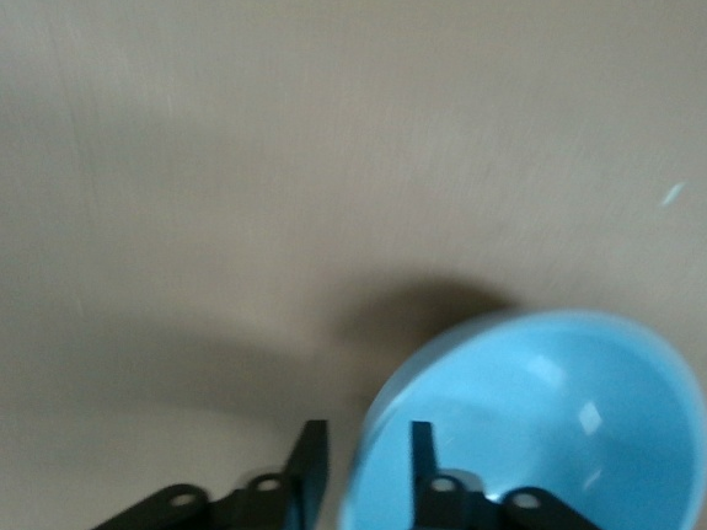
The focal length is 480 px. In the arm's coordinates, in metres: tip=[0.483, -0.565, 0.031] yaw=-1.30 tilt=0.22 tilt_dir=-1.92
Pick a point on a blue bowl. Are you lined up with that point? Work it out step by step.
Blue bowl: at (574, 405)
Spot straight below the gripper: (356, 420)
Error right in the picture ≈ 0.088 m
Error up in the picture ≈ 0.005 m
Picture right, in the arm's axes = (cos(yaw), sin(yaw)) = (cos(-1.30), sin(-1.30)) = (0.267, -0.964)
Picture up, in the arm's axes = (-sin(yaw), cos(yaw)) = (0.964, 0.267)
Move = error right · picture right + error up · picture up = 0.088 · (0.267, -0.964) + 0.005 · (0.964, 0.267) = (0.028, -0.083) m
New position = tip + move = (0.483, -0.565) + (0.028, -0.083) = (0.511, -0.648) m
Distance to move = √(0.028² + (-0.083)²) = 0.088 m
Lined up (within 0.02 m)? 0.088 ≥ 0.02, so no
